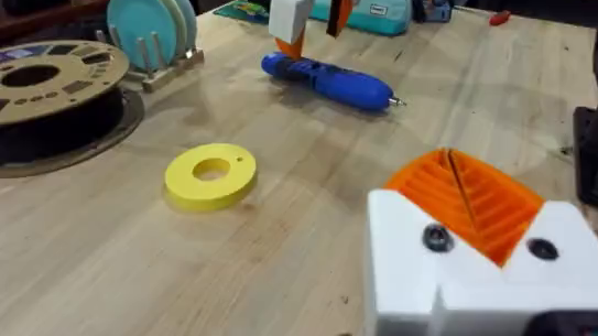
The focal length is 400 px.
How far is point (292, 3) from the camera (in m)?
0.433
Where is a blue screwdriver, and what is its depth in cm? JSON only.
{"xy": [350, 87], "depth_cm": 51.8}
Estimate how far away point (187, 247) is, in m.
0.345
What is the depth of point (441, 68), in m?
0.654
